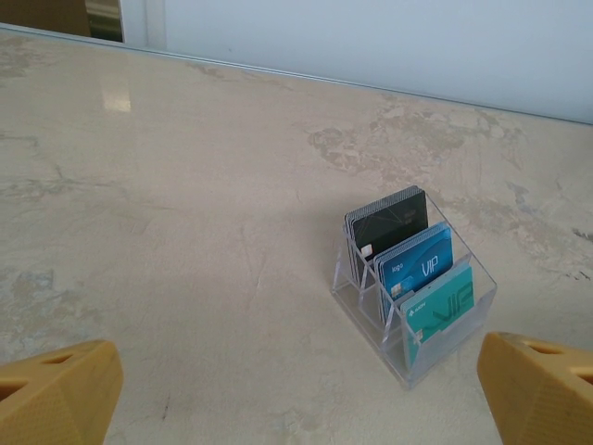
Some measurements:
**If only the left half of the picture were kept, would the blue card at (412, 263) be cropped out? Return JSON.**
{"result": "yes"}

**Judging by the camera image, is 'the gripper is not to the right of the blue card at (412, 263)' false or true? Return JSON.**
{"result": "true"}

